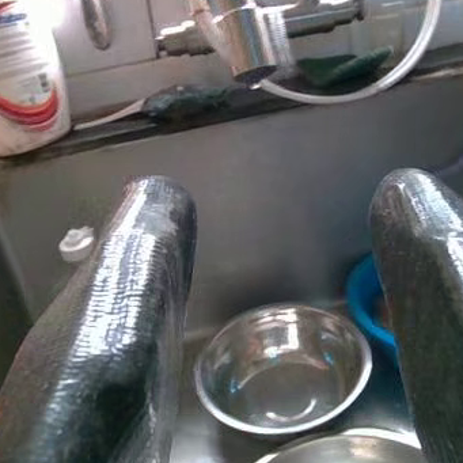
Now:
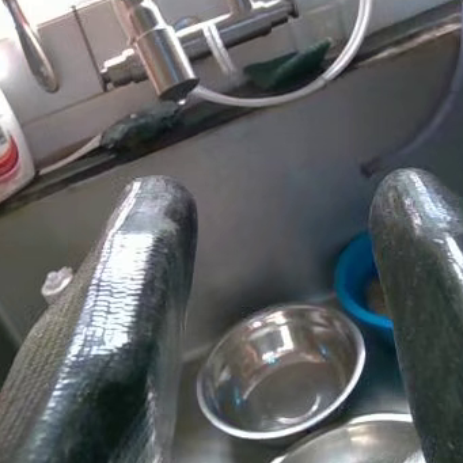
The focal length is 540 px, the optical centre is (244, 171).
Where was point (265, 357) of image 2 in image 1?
[267, 351]
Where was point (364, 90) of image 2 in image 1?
[413, 105]
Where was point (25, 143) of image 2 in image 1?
[66, 95]
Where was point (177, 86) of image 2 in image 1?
[256, 69]
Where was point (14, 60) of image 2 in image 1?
[70, 10]
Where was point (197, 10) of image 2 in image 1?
out of view
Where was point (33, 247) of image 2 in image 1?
[56, 200]
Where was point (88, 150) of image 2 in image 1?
[128, 113]
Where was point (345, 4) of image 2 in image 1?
[409, 16]
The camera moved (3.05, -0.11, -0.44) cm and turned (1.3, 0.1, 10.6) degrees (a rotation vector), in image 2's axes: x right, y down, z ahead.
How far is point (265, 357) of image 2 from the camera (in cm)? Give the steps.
Same point in image 1: (267, 351)
Lens distortion: small
Corrected for the turn = (267, 351) rotated by (-1.3, -0.1, -10.6) degrees = (300, 357)
Disparity in x = 300 - 265 = 35 px
Pixels from centre = 300 - 244 = 56 px
Depth = (focal length * move right - pixels from centre * move ahead) / disparity = (540 * 3.05 - 56 * (-0.44)) / 35 = (1647 - (-24.64)) / 35 = 1671.64 / 35 = 47.8 cm
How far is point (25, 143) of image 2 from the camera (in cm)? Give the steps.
Same point in image 1: (66, 95)
Lens distortion: small
Corrected for the turn = (66, 95) rotated by (-1.3, -0.1, -10.6) degrees = (56, 141)
Disparity in x = 56 - 25 = 31 px
Pixels from centre = 56 - 244 = -188 px
Depth = (focal length * move right - pixels from centre * move ahead) / disparity = (540 * 3.05 - (-188) * (-0.44)) / 31 = (1647 - 82.72) / 31 = 1564.28 / 31 = 50.5 cm
